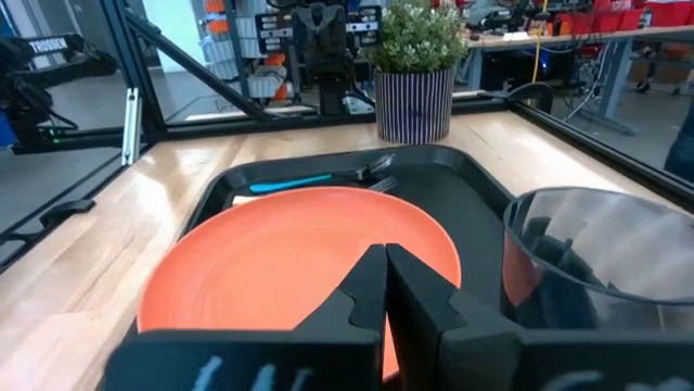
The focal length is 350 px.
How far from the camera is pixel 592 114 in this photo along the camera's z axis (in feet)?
9.421

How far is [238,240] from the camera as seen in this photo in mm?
344

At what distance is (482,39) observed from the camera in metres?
2.349

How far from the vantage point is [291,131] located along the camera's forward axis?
683 mm

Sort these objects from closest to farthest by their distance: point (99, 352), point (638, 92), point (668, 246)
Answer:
1. point (668, 246)
2. point (99, 352)
3. point (638, 92)

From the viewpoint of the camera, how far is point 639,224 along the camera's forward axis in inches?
7.01

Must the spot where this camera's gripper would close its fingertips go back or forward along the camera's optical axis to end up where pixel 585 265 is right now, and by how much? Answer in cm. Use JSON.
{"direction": "forward", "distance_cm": 8.5}

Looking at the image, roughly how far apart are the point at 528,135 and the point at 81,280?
0.625 m

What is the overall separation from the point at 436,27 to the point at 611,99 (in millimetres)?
3053

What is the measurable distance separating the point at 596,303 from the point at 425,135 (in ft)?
1.503

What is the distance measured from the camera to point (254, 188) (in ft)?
1.518

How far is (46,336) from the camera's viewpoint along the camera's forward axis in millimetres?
279

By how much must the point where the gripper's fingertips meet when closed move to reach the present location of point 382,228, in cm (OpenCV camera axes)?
(2.3, 1.3, 24.3)

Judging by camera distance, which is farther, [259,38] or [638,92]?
[638,92]

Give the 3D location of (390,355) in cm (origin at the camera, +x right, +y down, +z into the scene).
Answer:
(2.5, 9.4, 20.6)

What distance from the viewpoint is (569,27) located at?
7.535 feet

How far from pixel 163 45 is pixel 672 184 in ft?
2.525

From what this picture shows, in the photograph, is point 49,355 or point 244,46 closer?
point 49,355

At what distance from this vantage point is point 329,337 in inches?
1.36

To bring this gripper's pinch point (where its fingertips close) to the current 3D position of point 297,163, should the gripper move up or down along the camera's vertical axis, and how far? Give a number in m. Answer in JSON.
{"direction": "up", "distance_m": 0.066}

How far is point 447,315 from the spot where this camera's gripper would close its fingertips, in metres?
0.048

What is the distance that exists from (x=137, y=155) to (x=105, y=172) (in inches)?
2.27

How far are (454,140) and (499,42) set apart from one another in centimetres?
208.8

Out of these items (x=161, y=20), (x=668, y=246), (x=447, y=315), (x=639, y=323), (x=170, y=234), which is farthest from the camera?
(x=161, y=20)

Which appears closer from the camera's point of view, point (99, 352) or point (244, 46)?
point (99, 352)

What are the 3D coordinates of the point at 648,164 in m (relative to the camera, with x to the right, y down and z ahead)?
(0.357, -0.039, 0.412)

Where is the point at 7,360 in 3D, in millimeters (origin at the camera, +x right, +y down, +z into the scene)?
(-257, 122, 261)
